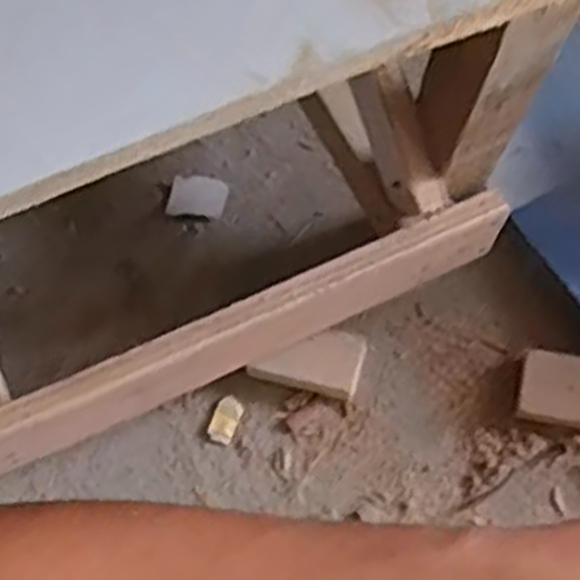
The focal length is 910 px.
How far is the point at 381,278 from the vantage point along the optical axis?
0.54 m

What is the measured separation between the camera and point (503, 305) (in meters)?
0.61

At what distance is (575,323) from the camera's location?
59.5 centimetres

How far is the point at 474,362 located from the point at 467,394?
0.02 m

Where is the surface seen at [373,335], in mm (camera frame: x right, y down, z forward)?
(55, 30, 603)

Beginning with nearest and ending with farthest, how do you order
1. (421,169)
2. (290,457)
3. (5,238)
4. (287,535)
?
(287,535) < (421,169) < (290,457) < (5,238)

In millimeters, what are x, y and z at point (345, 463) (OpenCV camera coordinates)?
(35, 109, 566)

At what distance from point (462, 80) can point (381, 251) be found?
4.56 inches

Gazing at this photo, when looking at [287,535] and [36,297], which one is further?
[36,297]

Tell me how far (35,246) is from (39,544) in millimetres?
383

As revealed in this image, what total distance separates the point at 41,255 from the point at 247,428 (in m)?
0.19

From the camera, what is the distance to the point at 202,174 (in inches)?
25.94

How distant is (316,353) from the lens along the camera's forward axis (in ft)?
1.88

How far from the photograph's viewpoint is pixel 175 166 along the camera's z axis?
0.66 metres

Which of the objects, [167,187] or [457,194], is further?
[167,187]

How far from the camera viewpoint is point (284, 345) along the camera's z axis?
55.8 centimetres

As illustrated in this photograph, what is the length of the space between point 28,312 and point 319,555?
1.219 ft

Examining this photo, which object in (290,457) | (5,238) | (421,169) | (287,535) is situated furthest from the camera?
(5,238)

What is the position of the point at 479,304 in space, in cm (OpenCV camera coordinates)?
(12.5, 1.0, 61.0)

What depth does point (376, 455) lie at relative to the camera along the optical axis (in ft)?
1.86

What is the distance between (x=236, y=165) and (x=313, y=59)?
304 millimetres

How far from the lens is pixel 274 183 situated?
2.152ft

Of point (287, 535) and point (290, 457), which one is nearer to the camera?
point (287, 535)
